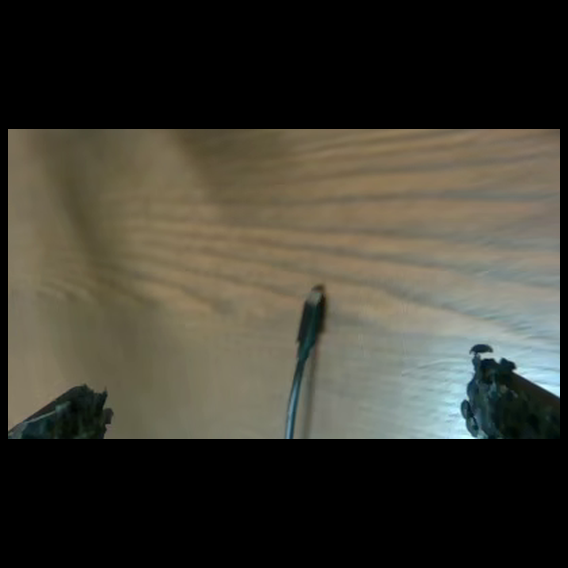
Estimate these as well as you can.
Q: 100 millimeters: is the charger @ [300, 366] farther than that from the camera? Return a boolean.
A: true
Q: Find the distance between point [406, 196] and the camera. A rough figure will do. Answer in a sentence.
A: Along the camera's viewing axis, point [406, 196] is 193 millimeters out.
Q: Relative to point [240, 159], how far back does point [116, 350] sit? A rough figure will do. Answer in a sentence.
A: In this image, point [116, 350] is behind point [240, 159] by roughly 128 millimeters.
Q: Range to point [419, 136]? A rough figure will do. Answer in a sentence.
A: The distance from the camera to point [419, 136] is 184 millimeters.
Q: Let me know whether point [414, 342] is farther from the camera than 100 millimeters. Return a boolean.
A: true
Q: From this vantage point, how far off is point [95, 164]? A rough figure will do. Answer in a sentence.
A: The camera sees point [95, 164] at a depth of 354 millimeters.
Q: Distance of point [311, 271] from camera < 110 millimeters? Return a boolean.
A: false
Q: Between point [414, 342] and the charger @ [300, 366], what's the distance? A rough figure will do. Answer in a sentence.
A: Going straight from point [414, 342] to the charger @ [300, 366] covers 67 millimeters.
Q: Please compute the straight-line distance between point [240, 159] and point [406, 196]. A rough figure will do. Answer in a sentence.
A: Point [240, 159] and point [406, 196] are 104 millimeters apart.
